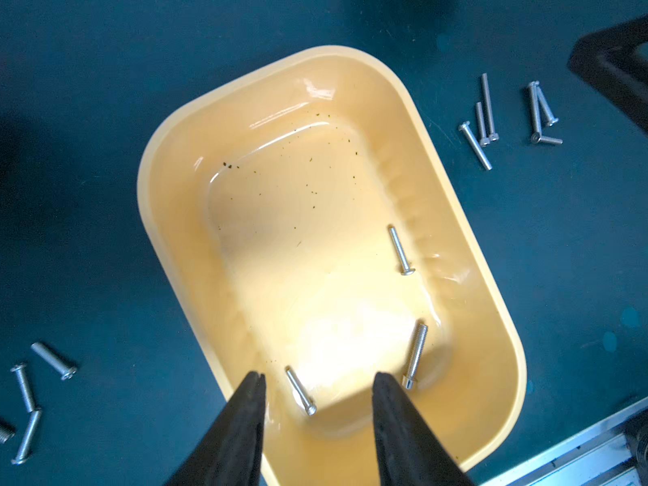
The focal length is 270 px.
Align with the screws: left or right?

right

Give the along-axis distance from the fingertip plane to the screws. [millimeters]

126mm

